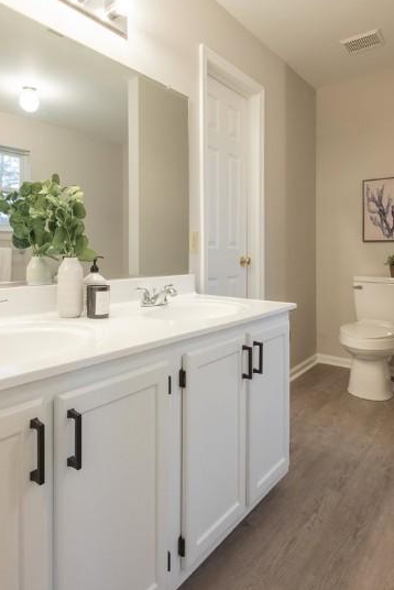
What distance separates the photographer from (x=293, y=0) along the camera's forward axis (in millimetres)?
2197

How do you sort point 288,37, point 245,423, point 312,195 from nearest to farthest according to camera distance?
point 245,423 < point 288,37 < point 312,195

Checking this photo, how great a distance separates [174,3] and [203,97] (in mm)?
477

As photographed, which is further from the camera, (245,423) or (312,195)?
(312,195)

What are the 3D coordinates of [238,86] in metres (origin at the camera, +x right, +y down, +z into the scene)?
(0.27, -1.38, 2.47)

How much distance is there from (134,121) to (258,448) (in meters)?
1.48

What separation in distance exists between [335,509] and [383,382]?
1451mm

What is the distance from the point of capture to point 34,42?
126cm

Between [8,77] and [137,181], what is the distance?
68cm

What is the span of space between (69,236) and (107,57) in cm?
81

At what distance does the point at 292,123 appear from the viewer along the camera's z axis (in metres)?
3.13

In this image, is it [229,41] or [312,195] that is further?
[312,195]

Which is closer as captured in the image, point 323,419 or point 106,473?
point 106,473

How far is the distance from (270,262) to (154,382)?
1.98 metres

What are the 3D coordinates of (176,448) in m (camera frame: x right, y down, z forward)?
(-0.06, 0.44, 1.20)

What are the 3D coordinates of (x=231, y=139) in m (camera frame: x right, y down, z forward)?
(0.23, -1.04, 2.52)

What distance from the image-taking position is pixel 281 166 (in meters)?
2.96

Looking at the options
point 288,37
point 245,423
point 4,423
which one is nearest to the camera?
point 4,423

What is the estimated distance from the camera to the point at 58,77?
4.53 ft

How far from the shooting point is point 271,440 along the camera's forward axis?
5.63ft

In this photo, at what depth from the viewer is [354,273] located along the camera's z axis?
3.56m

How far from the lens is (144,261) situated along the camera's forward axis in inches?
72.1

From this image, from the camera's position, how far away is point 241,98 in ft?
8.51
